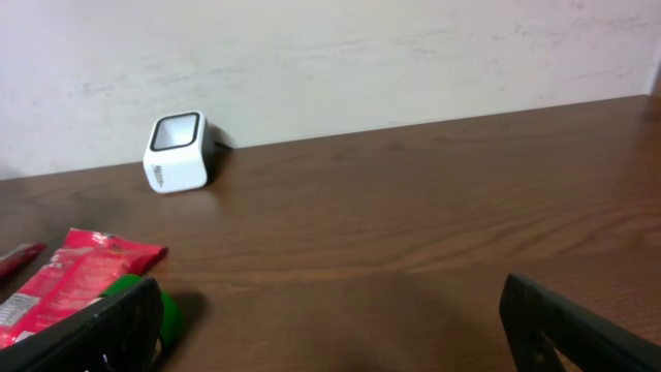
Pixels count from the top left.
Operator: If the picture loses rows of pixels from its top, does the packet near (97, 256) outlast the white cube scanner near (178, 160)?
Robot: yes
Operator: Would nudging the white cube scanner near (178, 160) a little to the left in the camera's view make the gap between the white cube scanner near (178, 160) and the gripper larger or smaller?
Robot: larger
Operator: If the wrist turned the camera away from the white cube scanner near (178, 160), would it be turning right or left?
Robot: right
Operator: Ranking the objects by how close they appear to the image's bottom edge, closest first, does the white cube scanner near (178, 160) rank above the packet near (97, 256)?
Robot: no
